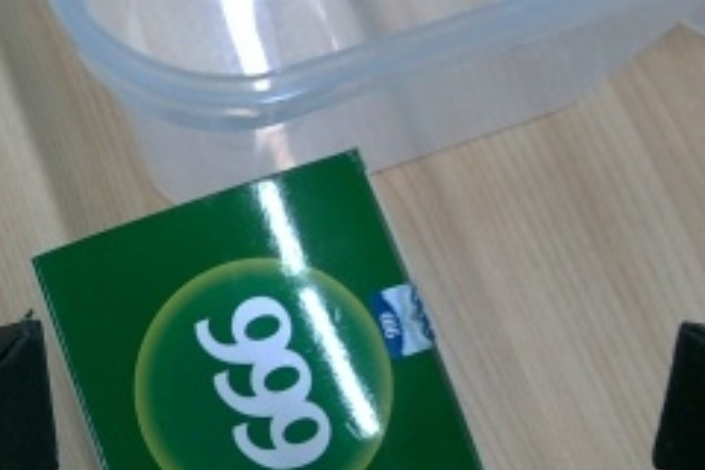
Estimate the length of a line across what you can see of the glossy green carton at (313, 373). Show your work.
Actual size ≈ 7.3 cm
Opposite edges: (101, 453), (429, 330)
Size in the image = √((429 - 101)² + (453 - 330)²) = 350 px
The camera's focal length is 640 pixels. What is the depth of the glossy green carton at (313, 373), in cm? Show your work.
Depth = focal length · actual size / size in the image = 640 · 7.3 / 350 = 13.3 cm
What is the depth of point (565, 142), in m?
0.233
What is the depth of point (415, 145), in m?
0.218
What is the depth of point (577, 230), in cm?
22.9
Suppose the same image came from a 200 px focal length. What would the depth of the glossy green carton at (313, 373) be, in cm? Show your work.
Depth = focal length · actual size / size in the image = 200 · 7.3 / 350 = 4.2 cm
